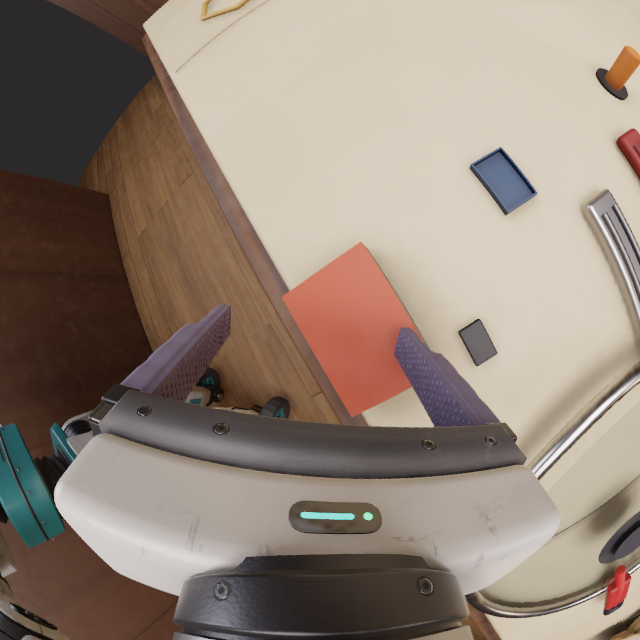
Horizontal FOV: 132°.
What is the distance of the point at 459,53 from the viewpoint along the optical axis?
0.685 feet

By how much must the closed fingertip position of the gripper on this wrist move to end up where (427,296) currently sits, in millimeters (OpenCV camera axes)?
(108, -31, 48)

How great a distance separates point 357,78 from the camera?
259 mm

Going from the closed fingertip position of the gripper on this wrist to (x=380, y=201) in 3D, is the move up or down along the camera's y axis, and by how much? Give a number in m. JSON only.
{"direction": "up", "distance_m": 0.131}

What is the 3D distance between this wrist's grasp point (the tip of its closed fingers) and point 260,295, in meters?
1.03

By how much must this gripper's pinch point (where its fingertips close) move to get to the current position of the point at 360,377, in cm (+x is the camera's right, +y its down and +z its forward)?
(3.9, 4.2, 3.1)

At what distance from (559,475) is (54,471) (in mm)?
927

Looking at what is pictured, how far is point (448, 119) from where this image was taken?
0.23m

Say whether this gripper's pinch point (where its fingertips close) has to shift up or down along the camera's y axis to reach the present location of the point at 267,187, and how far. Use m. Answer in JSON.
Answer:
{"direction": "up", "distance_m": 0.169}

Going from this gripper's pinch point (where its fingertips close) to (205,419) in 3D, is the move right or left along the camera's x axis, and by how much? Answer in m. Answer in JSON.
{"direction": "left", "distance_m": 0.028}

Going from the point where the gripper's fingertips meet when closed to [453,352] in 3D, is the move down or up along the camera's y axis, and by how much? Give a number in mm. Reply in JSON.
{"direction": "down", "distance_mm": 24}

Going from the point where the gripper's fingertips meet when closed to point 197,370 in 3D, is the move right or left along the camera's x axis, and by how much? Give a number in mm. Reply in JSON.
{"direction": "left", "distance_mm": 63}

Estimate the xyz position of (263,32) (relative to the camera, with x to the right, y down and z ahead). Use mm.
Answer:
(-102, -517, 299)

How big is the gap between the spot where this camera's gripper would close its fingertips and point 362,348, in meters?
0.05

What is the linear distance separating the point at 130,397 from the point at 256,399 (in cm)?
124.5

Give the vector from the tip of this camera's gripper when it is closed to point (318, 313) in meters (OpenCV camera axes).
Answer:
(0.002, -0.014, 0.041)

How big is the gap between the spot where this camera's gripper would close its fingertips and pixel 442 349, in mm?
134

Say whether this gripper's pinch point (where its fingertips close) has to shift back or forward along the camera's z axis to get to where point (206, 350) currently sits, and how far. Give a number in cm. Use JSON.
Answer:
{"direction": "back", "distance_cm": 5.5}

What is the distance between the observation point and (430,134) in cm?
24.0

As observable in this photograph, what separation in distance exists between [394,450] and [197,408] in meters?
0.06
